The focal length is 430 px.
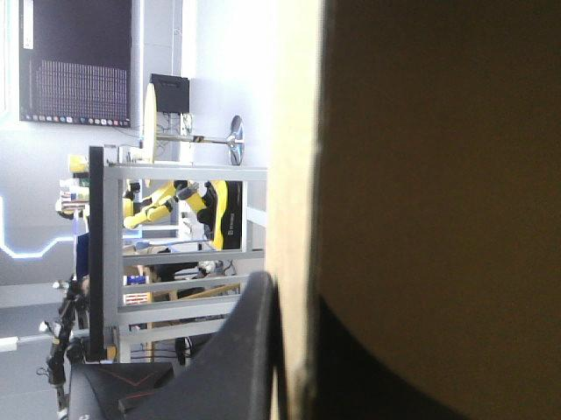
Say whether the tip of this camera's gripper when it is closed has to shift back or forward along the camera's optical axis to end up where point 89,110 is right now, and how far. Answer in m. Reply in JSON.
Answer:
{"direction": "forward", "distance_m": 3.859}

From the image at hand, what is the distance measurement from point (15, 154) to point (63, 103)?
0.600 m

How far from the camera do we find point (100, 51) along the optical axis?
3.970 metres

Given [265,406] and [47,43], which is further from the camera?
[47,43]

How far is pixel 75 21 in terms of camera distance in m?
3.893

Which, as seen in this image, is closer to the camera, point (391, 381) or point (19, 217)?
point (391, 381)

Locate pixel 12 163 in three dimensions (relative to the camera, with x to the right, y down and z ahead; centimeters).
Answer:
(-229.6, -22.1, 380.9)

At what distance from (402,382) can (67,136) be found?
14.304 feet

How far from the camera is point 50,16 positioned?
3808mm

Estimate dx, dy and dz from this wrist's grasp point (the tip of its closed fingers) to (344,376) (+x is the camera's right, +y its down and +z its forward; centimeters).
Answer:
(0.9, -0.2, -5.1)

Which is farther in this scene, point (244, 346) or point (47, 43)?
point (47, 43)

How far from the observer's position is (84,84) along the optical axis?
394.3 cm

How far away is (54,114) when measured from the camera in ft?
12.678

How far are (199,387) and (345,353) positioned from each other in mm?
26

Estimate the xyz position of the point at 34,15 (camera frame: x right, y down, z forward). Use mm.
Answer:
(-2074, -1489, 3752)

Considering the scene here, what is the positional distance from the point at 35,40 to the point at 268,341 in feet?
14.496

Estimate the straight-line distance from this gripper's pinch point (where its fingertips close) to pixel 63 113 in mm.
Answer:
4281

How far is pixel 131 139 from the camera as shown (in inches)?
163.27

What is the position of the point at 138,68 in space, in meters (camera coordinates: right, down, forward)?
(-1.313, -1.138, 4.125)

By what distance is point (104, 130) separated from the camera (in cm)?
405.8

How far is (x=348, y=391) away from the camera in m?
0.064

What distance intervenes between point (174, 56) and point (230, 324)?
4446 millimetres

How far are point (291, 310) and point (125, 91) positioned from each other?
4331 mm

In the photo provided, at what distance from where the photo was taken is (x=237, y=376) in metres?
0.069
